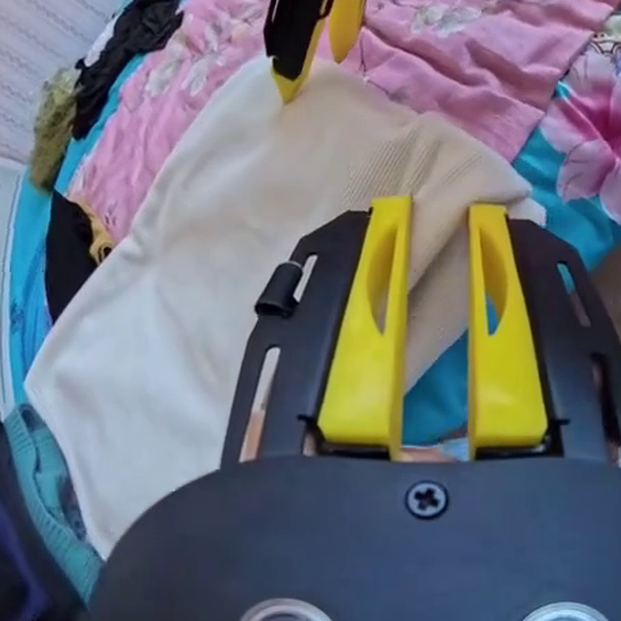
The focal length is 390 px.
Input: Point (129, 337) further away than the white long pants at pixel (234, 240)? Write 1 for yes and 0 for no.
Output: 1
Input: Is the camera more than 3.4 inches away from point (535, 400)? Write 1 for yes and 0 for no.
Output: 0
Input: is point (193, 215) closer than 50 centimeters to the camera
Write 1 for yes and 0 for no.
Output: 1
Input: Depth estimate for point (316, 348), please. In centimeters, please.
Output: About 8.3 centimeters
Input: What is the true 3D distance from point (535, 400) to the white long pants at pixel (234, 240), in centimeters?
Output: About 31.8 centimeters
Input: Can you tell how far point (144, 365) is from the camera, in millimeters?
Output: About 400 millimeters
